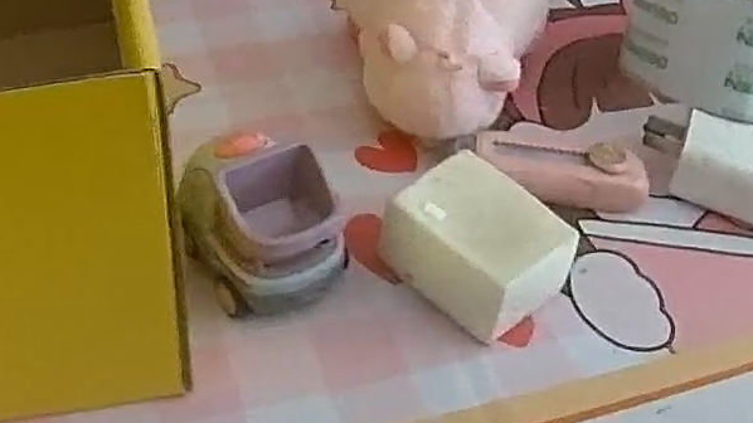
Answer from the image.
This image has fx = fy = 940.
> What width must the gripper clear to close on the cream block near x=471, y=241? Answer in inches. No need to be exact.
2 inches.
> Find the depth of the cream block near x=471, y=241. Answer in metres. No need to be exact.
0.28 metres.
